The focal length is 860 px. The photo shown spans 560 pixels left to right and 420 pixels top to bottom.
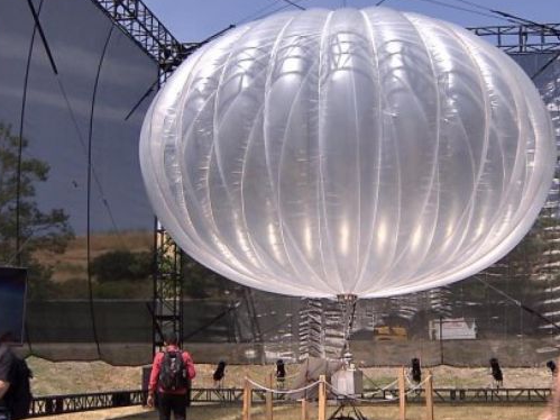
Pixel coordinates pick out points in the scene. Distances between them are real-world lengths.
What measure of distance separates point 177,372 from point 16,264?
18.9 feet

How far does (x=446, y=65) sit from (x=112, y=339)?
451 inches

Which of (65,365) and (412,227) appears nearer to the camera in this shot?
(412,227)

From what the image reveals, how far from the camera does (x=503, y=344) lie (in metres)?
20.8

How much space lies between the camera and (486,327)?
825 inches

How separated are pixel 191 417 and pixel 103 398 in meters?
3.20

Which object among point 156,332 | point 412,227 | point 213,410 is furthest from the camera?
point 156,332

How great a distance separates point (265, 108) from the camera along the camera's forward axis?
32.0 feet

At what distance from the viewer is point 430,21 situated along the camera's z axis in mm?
10827

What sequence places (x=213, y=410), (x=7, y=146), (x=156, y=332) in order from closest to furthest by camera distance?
(x=7, y=146) < (x=213, y=410) < (x=156, y=332)

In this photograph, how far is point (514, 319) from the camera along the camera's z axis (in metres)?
20.8

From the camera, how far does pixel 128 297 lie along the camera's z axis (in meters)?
19.8

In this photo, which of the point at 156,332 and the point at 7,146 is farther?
the point at 156,332

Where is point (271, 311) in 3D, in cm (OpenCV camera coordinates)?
(-23, 263, 2227)

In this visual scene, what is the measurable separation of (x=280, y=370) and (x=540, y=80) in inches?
374

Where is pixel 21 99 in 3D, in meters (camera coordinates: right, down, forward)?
(-4.41, -1.89, 14.80)

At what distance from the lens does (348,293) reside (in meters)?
10.2

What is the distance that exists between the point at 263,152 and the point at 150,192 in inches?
89.5

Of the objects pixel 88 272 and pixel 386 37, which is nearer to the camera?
pixel 386 37

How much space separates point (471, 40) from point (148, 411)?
1040cm

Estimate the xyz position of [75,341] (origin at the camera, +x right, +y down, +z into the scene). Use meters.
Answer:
(-3.90, 2.52, 16.57)

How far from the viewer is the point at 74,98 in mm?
17174

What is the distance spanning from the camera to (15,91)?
47.7 ft
